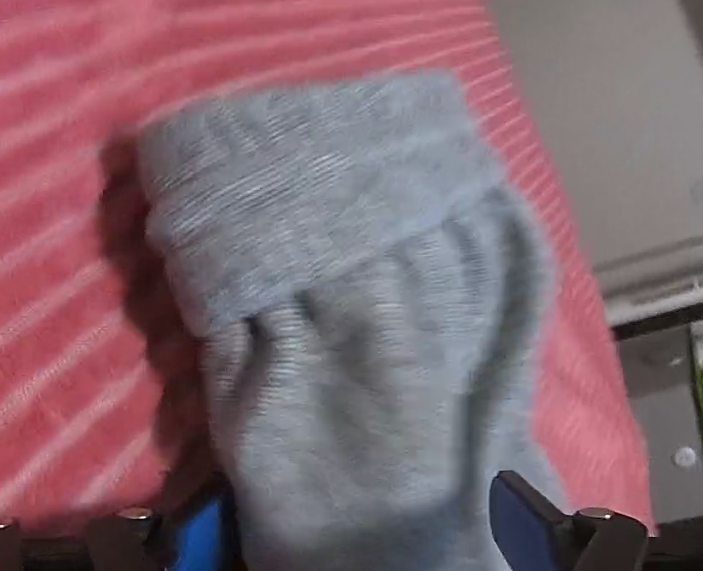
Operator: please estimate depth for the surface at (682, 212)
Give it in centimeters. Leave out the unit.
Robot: 164.5
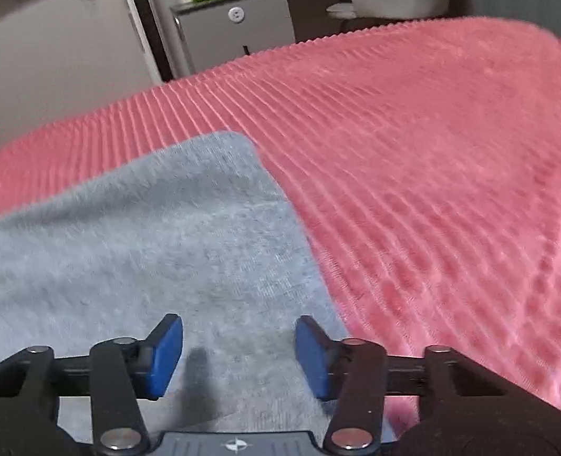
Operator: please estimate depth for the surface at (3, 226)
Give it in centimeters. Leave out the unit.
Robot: 23.9
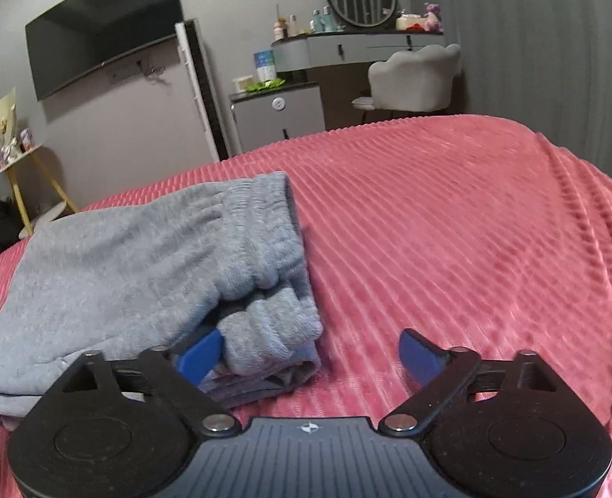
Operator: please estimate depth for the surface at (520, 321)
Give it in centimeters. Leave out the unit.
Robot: 17.0
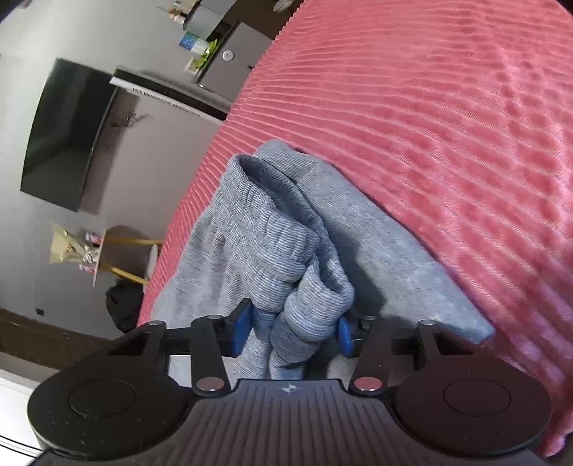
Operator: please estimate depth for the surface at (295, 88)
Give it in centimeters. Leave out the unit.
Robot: 31.8
